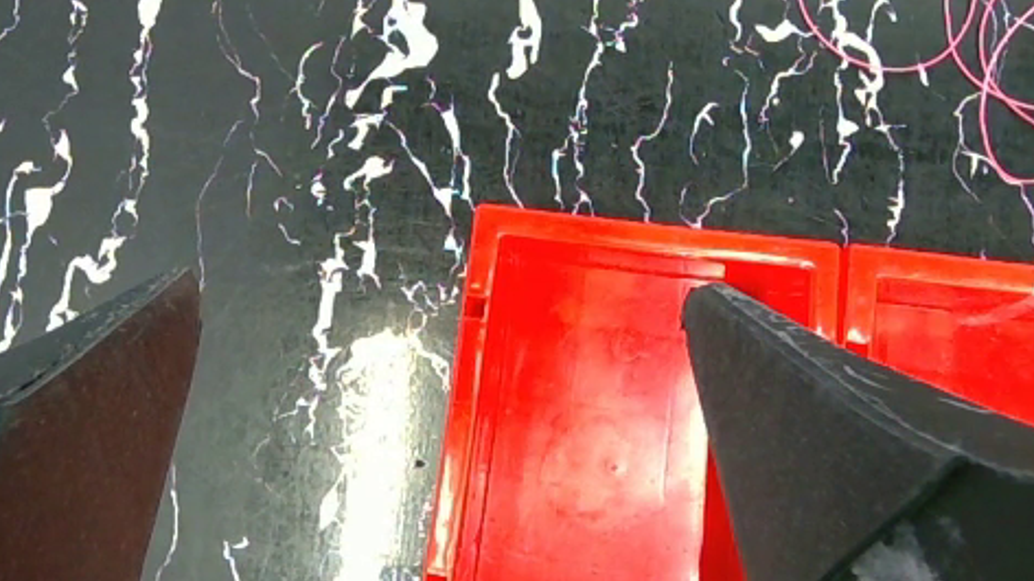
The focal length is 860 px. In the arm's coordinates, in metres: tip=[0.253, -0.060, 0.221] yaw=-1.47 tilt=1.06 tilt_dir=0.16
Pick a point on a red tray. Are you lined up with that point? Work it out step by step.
Red tray: at (581, 571)
Where the gripper would land, going straight down: (501, 330)
Gap right in the image: about 0.028 m
Gap up in the image: about -0.093 m
Image right, in the arm's axes = (cos(yaw), sin(yaw)) = (cos(-1.47), sin(-1.47)) = (0.101, -0.995)
Image up, in the arm's axes = (-sin(yaw), cos(yaw)) = (0.995, 0.101)
Move = gap right * image right + gap up * image up = 0.028 * (0.101, -0.995) + (-0.093) * (0.995, 0.101) = (-0.090, -0.037) m
Target = tip + move = (0.253, -0.060) + (-0.090, -0.037) = (0.163, -0.097) m
Distance to move = sqrt((-0.090)^2 + (-0.037)^2) = 0.097 m
Lined up (within 0.02 m)? 0.097 >= 0.02, so no
